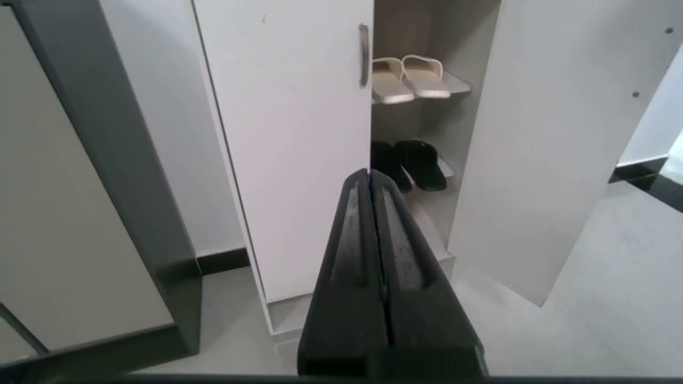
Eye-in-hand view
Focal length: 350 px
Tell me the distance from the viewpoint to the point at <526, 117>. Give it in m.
0.548
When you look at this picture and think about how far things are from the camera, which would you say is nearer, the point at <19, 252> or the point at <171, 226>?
point at <19, 252>
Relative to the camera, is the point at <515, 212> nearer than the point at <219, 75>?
No
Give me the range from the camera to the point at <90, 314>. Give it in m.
0.629
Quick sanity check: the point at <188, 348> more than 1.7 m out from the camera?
No
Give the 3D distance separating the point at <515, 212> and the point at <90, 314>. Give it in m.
0.779
